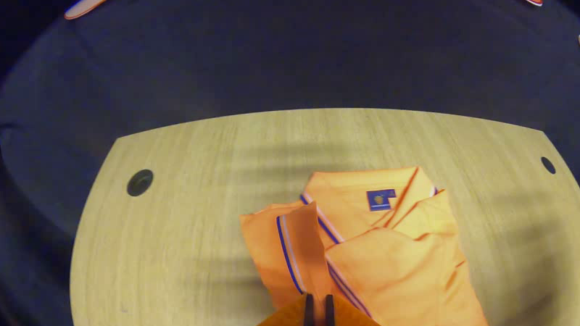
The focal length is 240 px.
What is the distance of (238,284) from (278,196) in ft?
0.455

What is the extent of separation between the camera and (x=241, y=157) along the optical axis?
1.206 ft

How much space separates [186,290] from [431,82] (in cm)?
53.9

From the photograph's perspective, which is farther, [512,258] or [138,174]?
[138,174]

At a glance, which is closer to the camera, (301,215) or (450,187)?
(301,215)

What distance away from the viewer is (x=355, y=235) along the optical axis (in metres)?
0.238

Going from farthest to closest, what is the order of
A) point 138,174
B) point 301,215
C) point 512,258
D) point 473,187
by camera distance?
point 138,174 > point 473,187 > point 512,258 > point 301,215

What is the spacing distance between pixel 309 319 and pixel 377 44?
38.4 cm

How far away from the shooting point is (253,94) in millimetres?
403

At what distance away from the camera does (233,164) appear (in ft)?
1.174

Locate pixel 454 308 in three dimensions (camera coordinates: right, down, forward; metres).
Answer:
(0.178, 0.173, 0.156)

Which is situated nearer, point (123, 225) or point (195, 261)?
point (195, 261)

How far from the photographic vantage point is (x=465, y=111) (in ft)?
1.302

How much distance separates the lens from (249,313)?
195 millimetres

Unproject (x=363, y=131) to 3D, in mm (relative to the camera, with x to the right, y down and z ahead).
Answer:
(126, -66, 388)

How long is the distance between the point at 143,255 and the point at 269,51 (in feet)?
1.245

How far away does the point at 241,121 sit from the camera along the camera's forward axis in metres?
0.435

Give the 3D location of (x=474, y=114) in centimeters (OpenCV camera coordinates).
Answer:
(40.7, -15.1, 39.7)

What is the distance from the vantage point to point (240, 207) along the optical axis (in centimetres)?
30.0

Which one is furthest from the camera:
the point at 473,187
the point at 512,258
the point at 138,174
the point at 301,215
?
the point at 138,174

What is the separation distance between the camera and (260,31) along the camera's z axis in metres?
0.285

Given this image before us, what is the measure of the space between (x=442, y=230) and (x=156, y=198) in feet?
1.359

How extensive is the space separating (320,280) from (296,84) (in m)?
0.350
